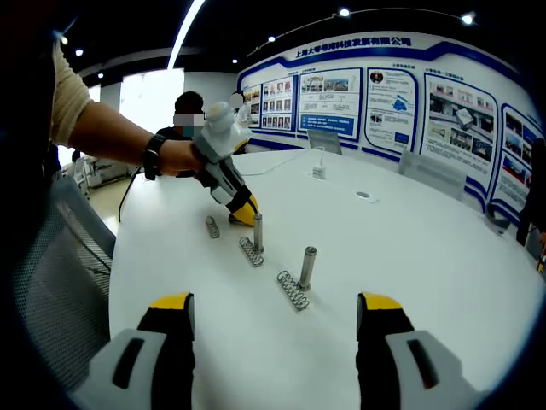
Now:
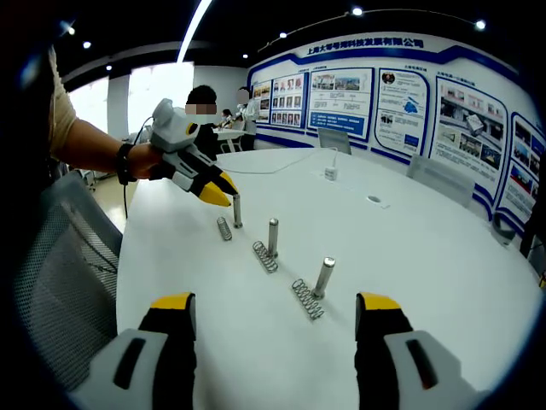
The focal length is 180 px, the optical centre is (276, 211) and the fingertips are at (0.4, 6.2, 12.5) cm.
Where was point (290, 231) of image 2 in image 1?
[278, 226]
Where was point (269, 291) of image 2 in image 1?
[255, 285]
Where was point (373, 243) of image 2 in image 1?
[361, 237]
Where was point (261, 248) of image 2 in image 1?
[247, 243]
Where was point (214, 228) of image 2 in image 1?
[203, 227]
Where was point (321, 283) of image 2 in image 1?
[305, 273]
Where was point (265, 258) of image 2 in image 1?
[251, 253]
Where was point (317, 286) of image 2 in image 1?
[302, 277]
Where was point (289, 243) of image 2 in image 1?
[275, 237]
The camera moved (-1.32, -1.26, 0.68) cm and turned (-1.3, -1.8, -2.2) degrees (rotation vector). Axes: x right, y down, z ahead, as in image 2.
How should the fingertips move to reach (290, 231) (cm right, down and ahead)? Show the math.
Match in image 1: (278, 226)
Lens distortion: small
Without the rotation = (278, 226) rotated by (1.3, 1.8, 2.2) degrees = (283, 222)
Disparity in y = 222 - 231 = -9 px, too small to triangulate
Depth ~ 30.6 cm
Right of the camera = (x - centre x) * depth / focal length = (290 - 276) * 30.6 / 180 = 2.4 cm
Down from the camera = (y - centre y) * depth / focal length = (231 - 211) * 30.6 / 180 = 3.4 cm
Offset = (right, down, depth) - fingertips = (2.4, 3.4, 30.6) - (0.4, 6.2, 12.5) = (2.0, -2.8, 18.1) cm
Would closing now pinch that exact spot? no
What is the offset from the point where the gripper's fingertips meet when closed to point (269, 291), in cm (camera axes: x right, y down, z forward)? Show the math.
Match in image 1: (255, 285)
Lens distortion: too large to triangulate
Depth ~ 19.4 cm
Right of the camera ~ -0.8 cm
Down from the camera ~ 9.3 cm
Offset = (right, down, depth) - fingertips = (-0.8, 9.3, 19.4) - (0.4, 6.2, 12.5) = (-1.2, 3.1, 6.9) cm
Would closing now pinch that exact spot? no
